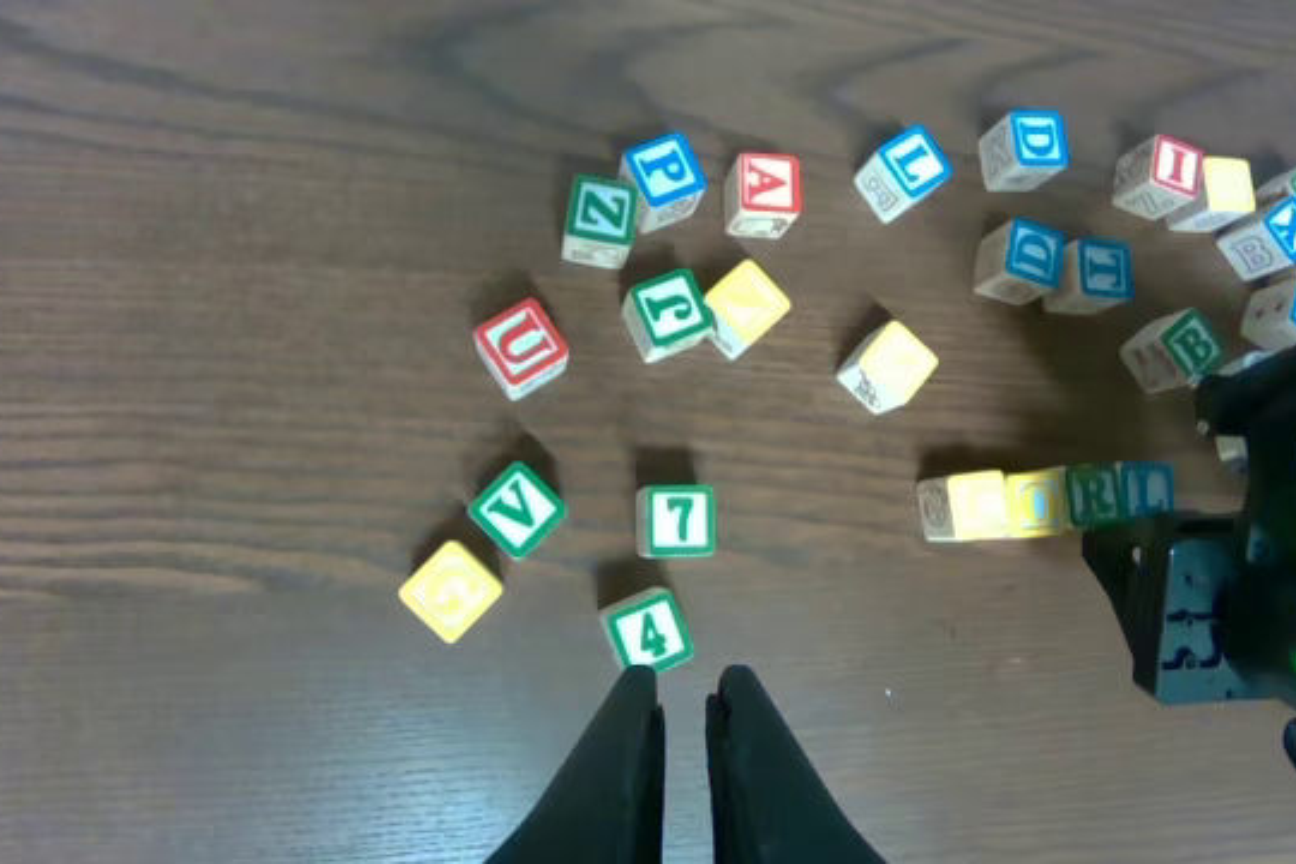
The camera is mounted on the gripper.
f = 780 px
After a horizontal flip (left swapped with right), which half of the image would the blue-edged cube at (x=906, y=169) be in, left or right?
left
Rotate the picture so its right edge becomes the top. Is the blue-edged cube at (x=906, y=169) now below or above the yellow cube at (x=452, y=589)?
above
